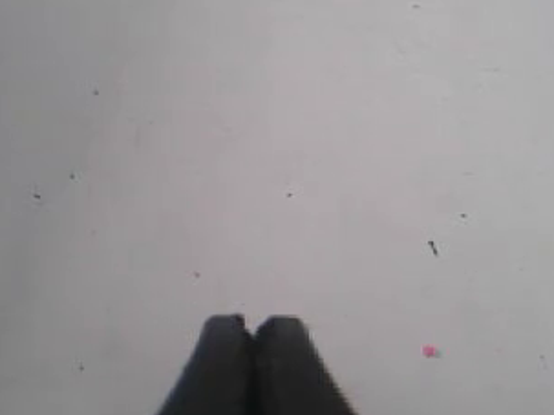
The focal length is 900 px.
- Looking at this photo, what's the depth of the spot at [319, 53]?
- 15.6 in
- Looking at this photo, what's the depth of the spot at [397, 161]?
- 13.8 in
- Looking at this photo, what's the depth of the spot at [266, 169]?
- 13.3 in
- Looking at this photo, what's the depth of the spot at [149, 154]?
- 13.2 in
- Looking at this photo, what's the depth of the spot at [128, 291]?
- 11.4 in
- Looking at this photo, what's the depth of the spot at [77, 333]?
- 10.9 in
